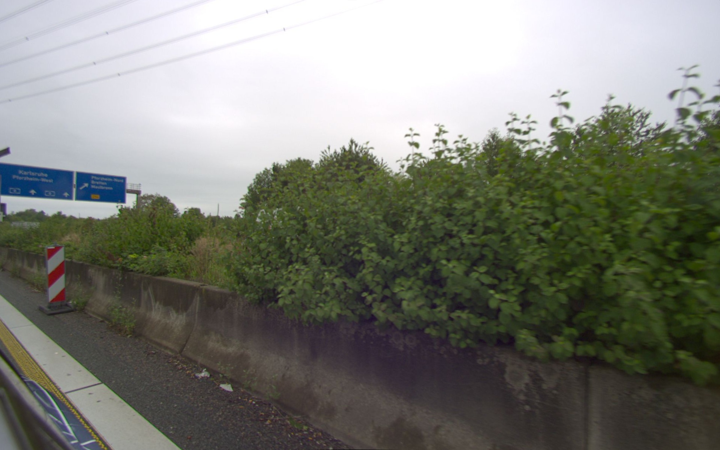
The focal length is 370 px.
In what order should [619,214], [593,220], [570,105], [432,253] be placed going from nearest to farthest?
[619,214], [593,220], [570,105], [432,253]

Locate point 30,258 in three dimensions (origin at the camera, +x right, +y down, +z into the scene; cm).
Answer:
(-992, 103, 1146)

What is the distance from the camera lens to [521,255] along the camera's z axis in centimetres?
212

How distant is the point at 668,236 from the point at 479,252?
0.85m

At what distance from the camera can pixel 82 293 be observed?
23.6 feet

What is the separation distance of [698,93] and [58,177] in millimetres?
68627

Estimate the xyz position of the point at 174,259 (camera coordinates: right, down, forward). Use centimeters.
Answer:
(-279, 54, 582)

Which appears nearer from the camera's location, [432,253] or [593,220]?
[593,220]

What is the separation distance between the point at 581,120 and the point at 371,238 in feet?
4.65

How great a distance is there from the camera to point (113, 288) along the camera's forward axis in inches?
246

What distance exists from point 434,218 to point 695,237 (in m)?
1.41

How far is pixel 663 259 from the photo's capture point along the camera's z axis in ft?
5.48

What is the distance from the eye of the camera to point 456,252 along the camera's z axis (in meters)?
2.43

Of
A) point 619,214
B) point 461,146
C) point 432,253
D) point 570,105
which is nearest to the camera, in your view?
point 619,214

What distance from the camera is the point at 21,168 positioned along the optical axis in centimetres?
5082

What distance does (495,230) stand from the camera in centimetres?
217

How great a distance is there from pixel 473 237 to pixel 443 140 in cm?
91

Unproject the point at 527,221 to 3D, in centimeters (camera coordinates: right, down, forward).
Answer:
(102, -2, 220)

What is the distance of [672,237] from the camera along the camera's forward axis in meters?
1.74

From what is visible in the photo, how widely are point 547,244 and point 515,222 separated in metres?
0.25

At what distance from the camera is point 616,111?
6.89 feet

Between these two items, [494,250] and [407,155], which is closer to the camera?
[494,250]

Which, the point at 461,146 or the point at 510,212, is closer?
the point at 510,212
